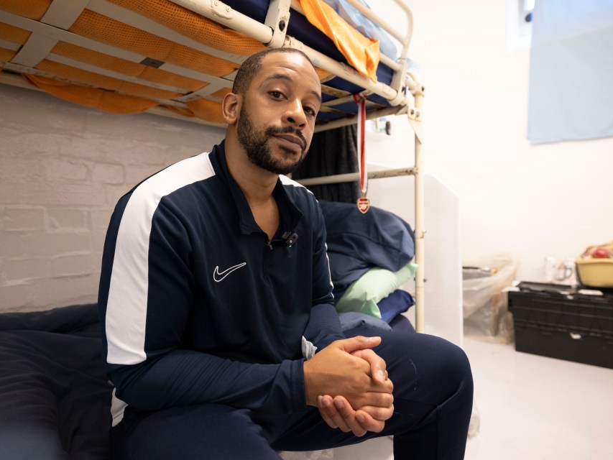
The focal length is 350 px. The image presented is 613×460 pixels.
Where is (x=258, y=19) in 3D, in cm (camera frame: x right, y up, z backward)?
(-13, 58, -98)

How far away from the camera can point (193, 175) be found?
801 millimetres

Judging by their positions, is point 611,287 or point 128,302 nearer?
point 128,302

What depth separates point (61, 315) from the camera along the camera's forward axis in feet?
4.02

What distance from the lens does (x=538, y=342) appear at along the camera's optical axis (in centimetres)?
225

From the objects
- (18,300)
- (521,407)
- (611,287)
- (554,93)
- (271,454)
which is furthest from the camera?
(554,93)

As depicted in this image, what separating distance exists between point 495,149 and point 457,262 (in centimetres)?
156

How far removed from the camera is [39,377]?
0.88 meters

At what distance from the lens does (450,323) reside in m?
1.84

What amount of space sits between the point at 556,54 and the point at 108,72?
2.97m

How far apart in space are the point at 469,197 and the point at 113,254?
295cm

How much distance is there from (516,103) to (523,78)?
18 centimetres

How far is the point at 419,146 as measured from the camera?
5.65 ft

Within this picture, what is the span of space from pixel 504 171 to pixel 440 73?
3.40 ft

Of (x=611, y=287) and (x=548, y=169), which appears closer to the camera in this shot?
(x=611, y=287)

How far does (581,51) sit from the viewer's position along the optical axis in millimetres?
2542

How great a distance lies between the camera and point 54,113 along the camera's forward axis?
1.39m

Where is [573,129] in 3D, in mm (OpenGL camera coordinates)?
(1910, 719, -2592)

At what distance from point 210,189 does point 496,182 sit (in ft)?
9.04

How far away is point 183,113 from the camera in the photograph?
5.49ft

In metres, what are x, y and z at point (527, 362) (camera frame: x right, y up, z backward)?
(1.31, -0.79, -2.14)

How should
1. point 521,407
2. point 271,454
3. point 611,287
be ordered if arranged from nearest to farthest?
point 271,454, point 521,407, point 611,287
